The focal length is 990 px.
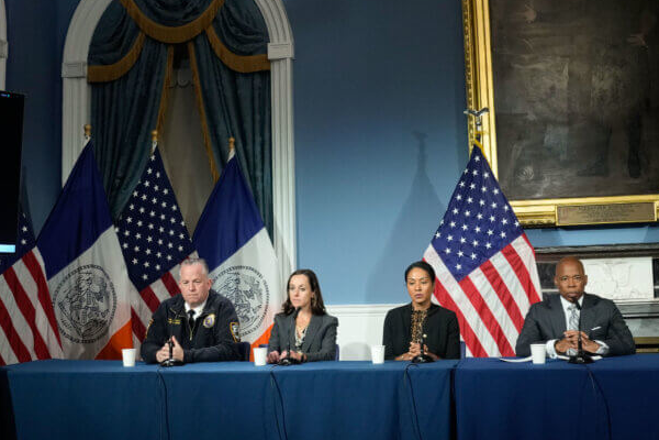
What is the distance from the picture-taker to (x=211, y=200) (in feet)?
22.0

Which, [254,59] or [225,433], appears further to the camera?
[254,59]

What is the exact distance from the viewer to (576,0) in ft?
22.5

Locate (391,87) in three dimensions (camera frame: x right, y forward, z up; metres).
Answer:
(0.44, 7.08, 0.95)

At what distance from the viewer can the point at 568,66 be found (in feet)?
22.3

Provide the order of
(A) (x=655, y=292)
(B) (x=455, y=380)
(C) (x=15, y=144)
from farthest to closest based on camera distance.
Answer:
(A) (x=655, y=292) > (C) (x=15, y=144) > (B) (x=455, y=380)

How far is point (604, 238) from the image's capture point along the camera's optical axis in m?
6.68

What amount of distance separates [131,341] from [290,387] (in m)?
2.08

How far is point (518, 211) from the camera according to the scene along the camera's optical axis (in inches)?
264

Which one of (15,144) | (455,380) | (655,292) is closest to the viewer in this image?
(455,380)

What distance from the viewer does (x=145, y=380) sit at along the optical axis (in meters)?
4.58

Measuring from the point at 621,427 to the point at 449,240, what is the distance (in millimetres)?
2104

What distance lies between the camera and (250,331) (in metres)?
6.57

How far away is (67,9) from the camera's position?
756 centimetres

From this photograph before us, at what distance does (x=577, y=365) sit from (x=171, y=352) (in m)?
1.87

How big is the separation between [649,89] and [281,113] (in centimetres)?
254

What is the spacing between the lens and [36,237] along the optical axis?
21.0 feet

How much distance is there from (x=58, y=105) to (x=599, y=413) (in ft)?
16.1

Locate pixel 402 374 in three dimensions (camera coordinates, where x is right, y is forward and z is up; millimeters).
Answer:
(318, 4387, -674)

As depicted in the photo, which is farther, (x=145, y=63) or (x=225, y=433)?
(x=145, y=63)

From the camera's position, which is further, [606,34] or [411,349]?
[606,34]

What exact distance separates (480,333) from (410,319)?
72 centimetres

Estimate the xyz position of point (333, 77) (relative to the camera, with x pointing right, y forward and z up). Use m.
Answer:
(0.03, 7.16, 1.04)
